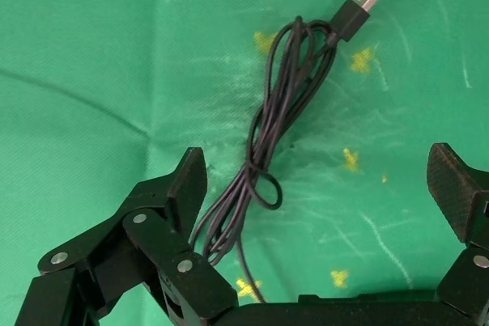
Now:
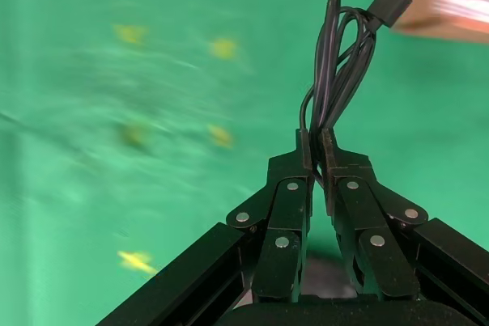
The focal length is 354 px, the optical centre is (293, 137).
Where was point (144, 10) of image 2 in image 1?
[284, 16]
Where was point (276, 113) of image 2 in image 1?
[411, 136]
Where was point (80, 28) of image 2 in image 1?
[217, 35]
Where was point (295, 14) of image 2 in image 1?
[443, 23]
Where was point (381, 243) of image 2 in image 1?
on the gripper
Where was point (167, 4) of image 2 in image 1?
[308, 10]
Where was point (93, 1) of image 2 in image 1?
[233, 5]
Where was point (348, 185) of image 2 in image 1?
on the gripper
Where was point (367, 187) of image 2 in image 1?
on the gripper
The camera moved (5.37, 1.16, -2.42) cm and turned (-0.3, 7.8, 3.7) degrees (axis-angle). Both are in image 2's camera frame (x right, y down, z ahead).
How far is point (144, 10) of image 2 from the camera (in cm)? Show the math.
Match in image 1: (284, 16)
Lens distortion: small
Corrected for the turn = (284, 16) rotated by (0.3, -7.8, -3.7) degrees = (227, 15)
Disparity in x = 227 - 144 = 83 px
Pixels from centre = 227 - 293 = -66 px
Depth = (focal length * move right - pixels from centre * move ahead) / disparity = (354 * 5.37 - (-66) * (-2.42)) / 83 = (1900.98 - 159.72) / 83 = 1741.26 / 83 = 21.0 cm
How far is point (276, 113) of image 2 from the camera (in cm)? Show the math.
Match in image 1: (411, 136)
Lens distortion: small
Corrected for the turn = (411, 136) rotated by (0.3, -7.8, -3.7) degrees = (359, 128)
Disparity in x = 359 - 276 = 83 px
Pixels from centre = 359 - 293 = 66 px
Depth = (focal length * move right - pixels from centre * move ahead) / disparity = (354 * 5.37 - 66 * (-2.42)) / 83 = (1900.98 - (-159.72)) / 83 = 2060.7 / 83 = 24.8 cm
